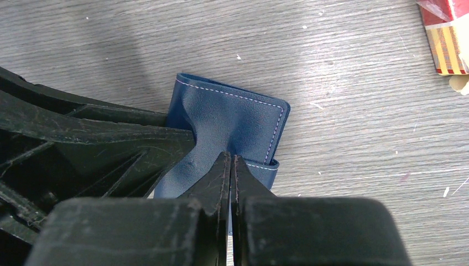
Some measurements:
How much further along its pointing direction must the tool tip go to reach the level of the holder located at (227,113)? Round it. Tell me briefly.
I'd say 1 inch.
